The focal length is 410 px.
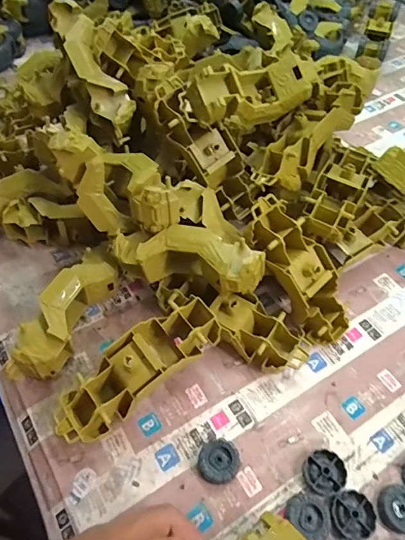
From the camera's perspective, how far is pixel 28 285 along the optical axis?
51.2cm

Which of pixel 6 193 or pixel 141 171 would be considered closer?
pixel 141 171

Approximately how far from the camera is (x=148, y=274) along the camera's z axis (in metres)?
0.448

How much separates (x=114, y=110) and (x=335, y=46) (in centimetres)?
61.3

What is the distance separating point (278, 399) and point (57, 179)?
387 millimetres

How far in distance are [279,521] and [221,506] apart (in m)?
0.060

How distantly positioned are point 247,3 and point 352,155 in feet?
1.530

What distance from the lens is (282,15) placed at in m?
0.747

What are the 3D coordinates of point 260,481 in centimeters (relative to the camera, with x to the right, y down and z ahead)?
(5.5, 20.0, 38.5)

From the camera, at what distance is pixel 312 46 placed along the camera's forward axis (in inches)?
31.62

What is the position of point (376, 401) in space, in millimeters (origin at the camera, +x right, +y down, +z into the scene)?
(186, 140, 433)

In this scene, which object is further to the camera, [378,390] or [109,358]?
[378,390]

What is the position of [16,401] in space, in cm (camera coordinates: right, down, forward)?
(-19.4, 13.7, 42.5)

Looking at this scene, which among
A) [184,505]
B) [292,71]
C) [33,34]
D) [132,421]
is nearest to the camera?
[184,505]

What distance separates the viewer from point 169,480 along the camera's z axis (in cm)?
38.3

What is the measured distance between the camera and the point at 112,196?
50.5cm

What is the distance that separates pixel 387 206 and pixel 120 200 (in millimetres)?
340

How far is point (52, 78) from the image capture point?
534mm

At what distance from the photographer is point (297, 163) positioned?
19.02 inches

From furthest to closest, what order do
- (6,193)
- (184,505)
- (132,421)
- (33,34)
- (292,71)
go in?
(33,34) → (6,193) → (292,71) → (132,421) → (184,505)

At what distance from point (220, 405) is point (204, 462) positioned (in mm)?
60

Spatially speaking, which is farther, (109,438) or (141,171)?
(141,171)

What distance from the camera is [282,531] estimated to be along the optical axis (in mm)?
326
